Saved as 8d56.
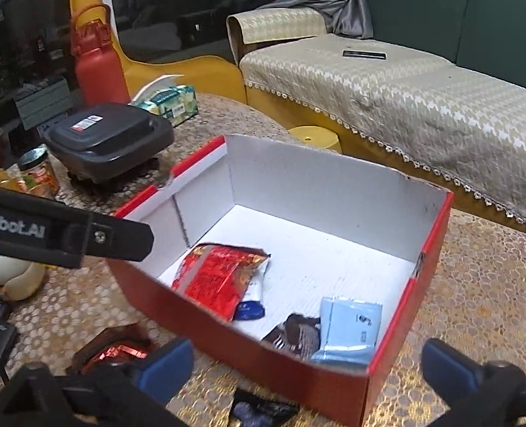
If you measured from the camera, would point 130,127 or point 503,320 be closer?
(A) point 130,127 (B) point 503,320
B
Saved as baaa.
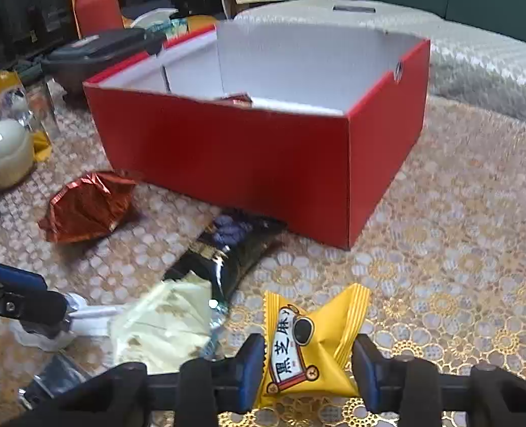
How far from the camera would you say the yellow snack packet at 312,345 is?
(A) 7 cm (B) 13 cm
B
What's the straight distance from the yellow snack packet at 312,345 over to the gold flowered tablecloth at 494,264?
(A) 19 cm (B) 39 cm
A
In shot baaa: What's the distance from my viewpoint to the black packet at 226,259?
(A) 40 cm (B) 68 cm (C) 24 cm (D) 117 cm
C
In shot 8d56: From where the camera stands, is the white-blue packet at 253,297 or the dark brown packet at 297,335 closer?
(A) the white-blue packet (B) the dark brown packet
B
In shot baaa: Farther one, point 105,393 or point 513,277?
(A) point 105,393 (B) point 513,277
B
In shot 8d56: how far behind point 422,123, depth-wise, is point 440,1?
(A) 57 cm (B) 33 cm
B
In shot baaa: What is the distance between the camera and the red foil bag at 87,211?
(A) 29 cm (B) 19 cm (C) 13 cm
A
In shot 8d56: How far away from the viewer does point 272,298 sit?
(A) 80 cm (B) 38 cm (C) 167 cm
B
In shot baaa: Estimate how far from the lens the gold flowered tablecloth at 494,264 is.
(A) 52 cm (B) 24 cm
B
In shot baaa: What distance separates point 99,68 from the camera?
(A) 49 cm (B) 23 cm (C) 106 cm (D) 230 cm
A
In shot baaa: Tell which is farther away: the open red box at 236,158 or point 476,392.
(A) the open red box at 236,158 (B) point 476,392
A
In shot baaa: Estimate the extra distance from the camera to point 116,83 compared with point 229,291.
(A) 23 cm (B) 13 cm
B
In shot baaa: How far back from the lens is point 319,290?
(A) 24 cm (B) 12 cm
A
